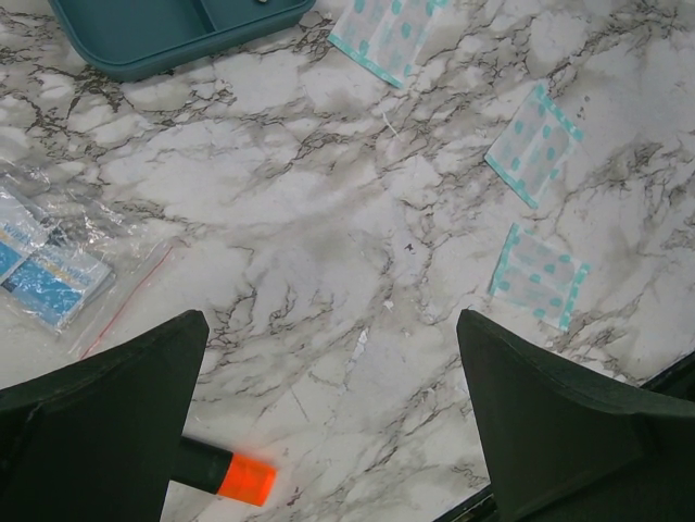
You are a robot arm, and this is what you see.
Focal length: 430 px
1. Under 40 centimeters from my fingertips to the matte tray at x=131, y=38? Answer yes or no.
Yes.
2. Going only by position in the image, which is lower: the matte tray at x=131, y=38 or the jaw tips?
The jaw tips.
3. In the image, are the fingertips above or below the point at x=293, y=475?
Above.
